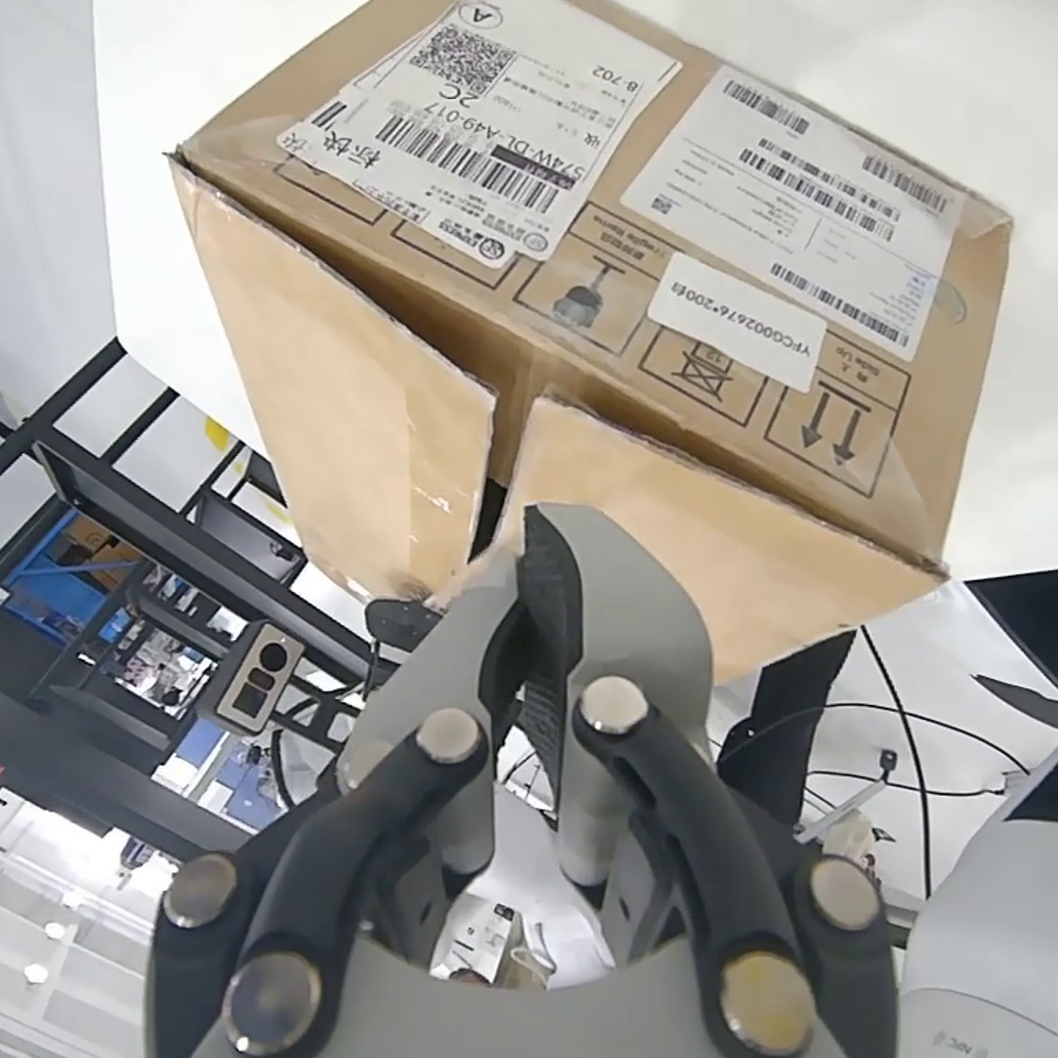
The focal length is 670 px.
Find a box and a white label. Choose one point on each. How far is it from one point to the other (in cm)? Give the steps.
Box: at (500, 231), depth ≈ 17.8 cm
White label: at (482, 129), depth ≈ 19.1 cm
Offset across the image ≈ 3.8 cm
Depth offset = 19.1 - 17.8 = 1.3 cm
Distance = sqrt(offset across the image^2 + depth offset^2) = sqrt(3.8^2 + 1.3^2) = 4.0 cm
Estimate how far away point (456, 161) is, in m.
0.185
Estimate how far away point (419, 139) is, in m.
0.185
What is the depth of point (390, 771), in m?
0.079
